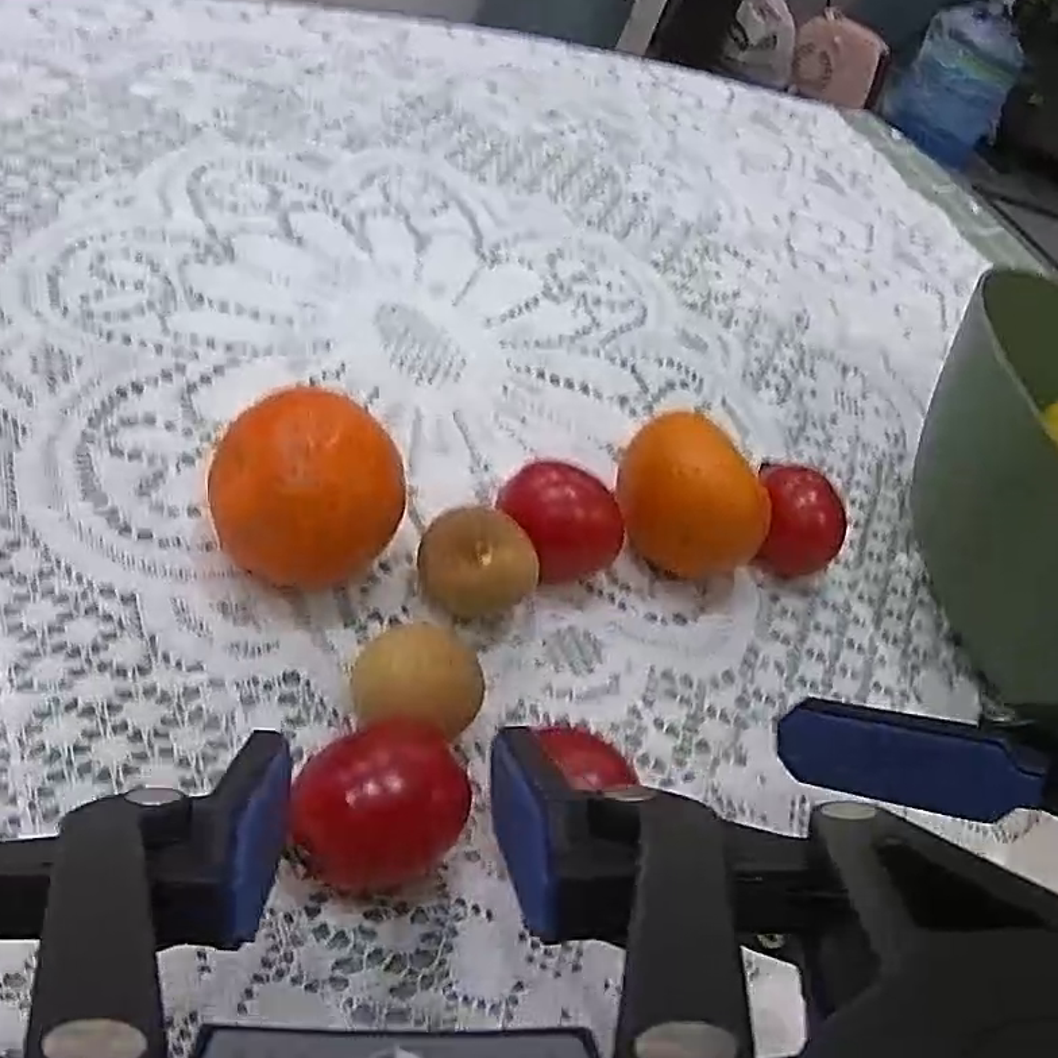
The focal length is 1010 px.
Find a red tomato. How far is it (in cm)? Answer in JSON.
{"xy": [379, 809], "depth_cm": 17.0}
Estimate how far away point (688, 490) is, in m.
0.25
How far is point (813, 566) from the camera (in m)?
0.27
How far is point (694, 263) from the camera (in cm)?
40.1
